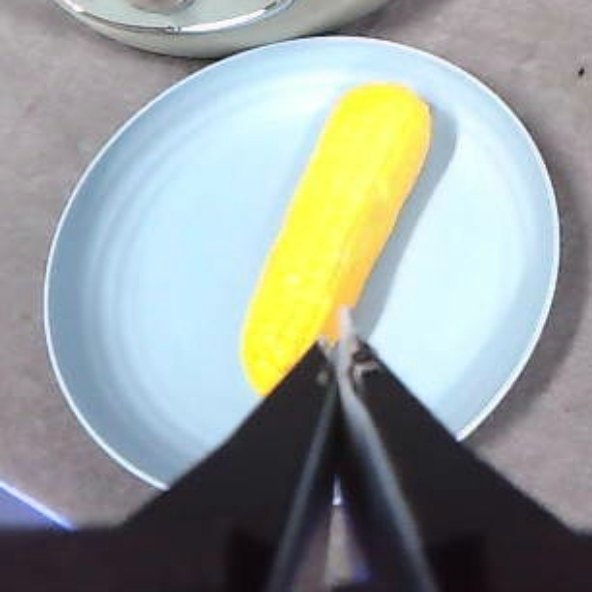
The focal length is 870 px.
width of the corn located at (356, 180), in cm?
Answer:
Roughly 3.7cm
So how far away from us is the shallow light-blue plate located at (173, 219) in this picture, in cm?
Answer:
Roughly 37.1cm
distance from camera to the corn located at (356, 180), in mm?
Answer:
Roughly 325mm
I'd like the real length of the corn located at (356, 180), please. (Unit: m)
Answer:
Roughly 0.129m
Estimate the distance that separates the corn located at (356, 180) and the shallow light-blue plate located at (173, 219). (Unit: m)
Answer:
Roughly 0.092m
